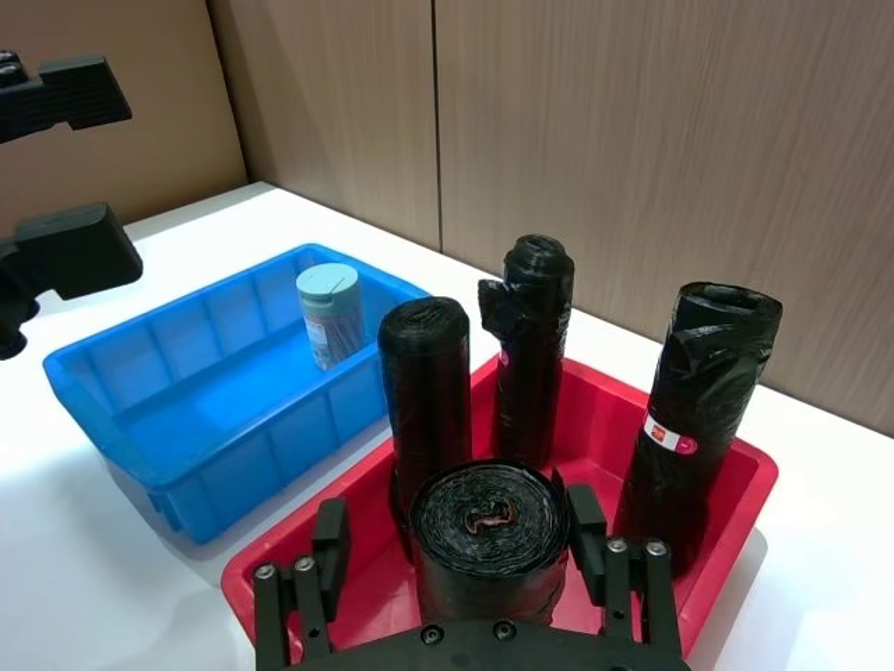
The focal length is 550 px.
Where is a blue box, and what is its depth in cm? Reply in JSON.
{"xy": [203, 394], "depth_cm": 45.0}
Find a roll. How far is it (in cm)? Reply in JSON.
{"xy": [489, 523], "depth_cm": 16.0}
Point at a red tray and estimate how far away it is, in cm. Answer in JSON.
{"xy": [601, 411], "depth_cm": 35.6}
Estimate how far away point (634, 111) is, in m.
0.422
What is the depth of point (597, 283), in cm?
51.9
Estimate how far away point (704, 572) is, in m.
0.244
